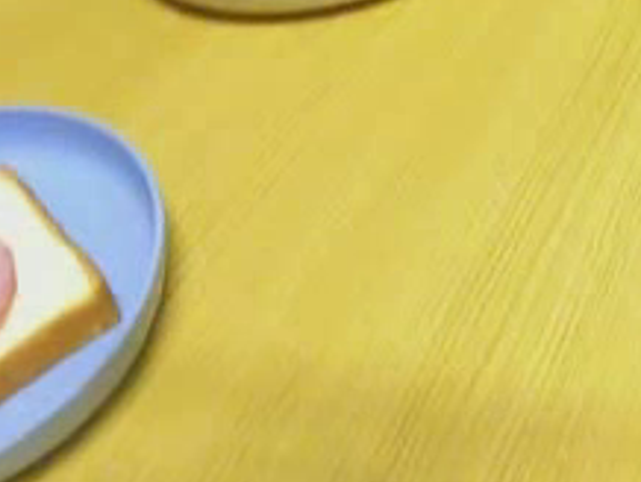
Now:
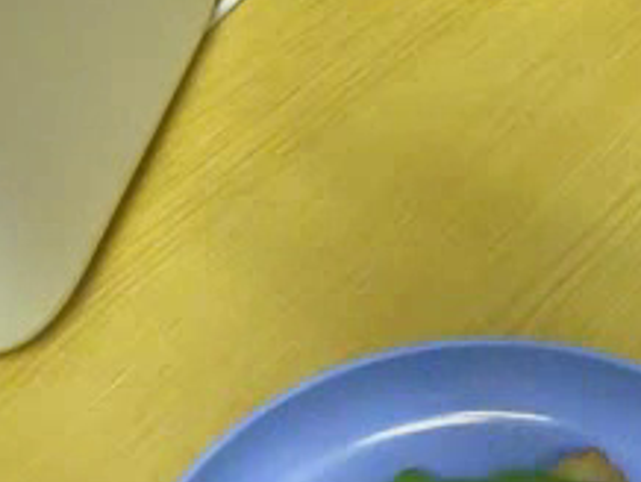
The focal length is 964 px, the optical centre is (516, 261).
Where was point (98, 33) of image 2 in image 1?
out of view
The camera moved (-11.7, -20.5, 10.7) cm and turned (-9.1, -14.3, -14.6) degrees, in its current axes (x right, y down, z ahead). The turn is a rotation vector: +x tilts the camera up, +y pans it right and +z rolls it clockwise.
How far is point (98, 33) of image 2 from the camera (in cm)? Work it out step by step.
Match in image 1: out of view, so can't triangulate
Depth by eye: about 31.9 cm
